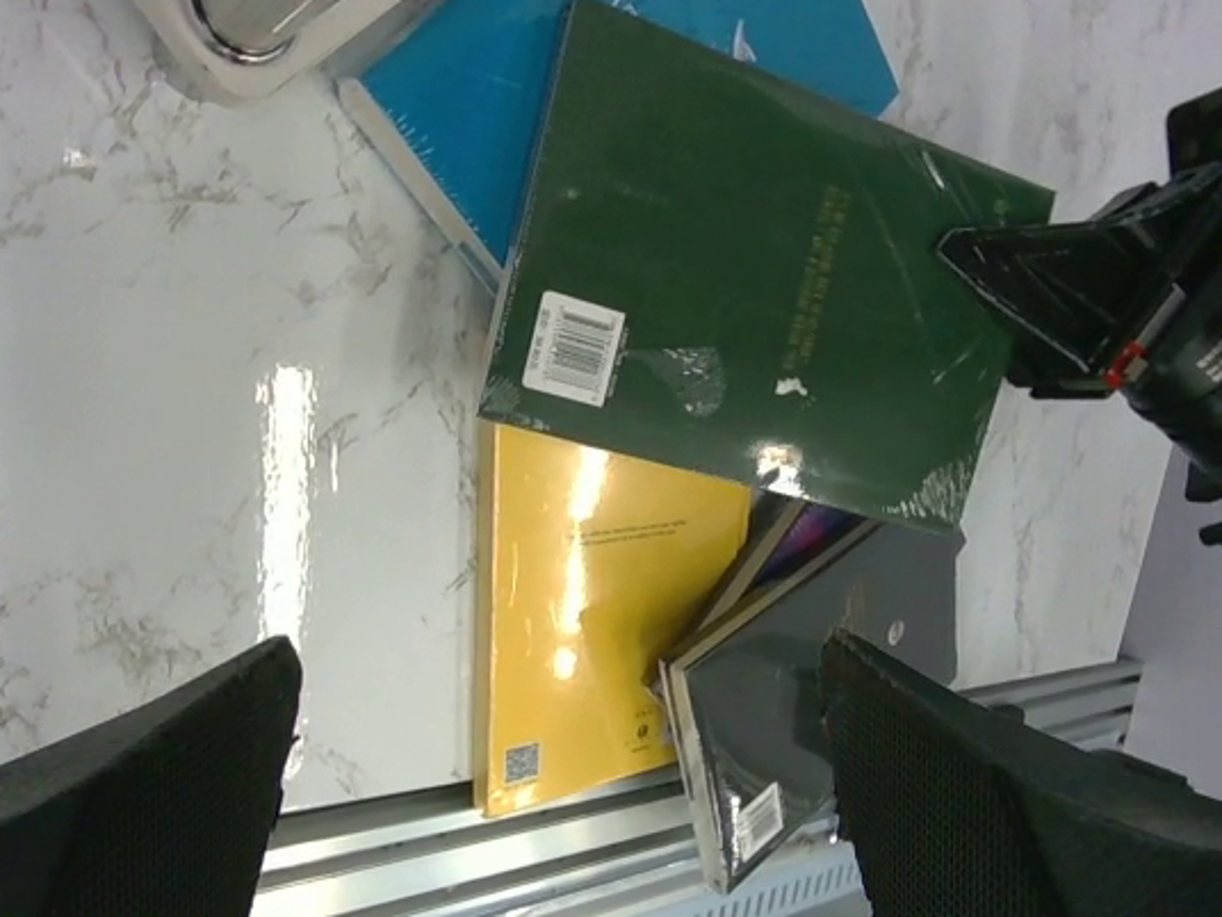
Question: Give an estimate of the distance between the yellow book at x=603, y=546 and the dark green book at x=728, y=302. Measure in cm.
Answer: They're about 12.2 centimeters apart.

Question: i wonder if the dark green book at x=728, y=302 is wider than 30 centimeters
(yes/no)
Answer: no

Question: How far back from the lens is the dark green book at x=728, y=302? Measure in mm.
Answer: 340 millimeters.

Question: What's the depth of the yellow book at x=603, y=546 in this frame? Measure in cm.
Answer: That's 40.5 centimeters.

